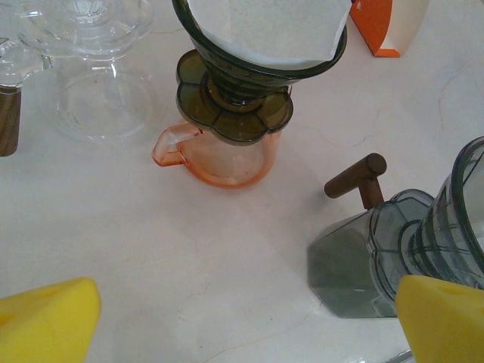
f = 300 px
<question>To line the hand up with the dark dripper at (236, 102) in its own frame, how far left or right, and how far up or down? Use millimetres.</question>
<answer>left 7 millimetres and up 28 millimetres</answer>
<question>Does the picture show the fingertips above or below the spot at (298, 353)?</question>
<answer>above</answer>
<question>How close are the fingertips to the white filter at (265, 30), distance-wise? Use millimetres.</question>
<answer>122 millimetres</answer>
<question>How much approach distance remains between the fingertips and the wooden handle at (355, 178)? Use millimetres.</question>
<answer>162 millimetres</answer>
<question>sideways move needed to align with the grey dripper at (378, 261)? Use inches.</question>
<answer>right 3.5 inches</answer>
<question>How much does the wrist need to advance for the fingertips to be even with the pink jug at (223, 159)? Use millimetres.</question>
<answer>217 millimetres</answer>
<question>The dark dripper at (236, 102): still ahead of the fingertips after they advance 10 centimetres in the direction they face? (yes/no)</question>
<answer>yes</answer>
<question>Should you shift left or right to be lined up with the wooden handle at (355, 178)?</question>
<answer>right</answer>
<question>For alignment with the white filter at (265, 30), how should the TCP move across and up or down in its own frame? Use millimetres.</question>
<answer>right 9 millimetres and up 76 millimetres</answer>
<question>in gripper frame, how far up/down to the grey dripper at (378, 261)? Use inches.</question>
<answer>down 2.4 inches</answer>
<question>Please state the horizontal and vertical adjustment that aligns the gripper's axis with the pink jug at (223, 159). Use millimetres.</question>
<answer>left 23 millimetres and down 41 millimetres</answer>
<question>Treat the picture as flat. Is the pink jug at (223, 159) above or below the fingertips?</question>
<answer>above</answer>
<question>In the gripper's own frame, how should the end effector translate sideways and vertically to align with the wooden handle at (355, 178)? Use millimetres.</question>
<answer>right 94 millimetres and down 36 millimetres</answer>
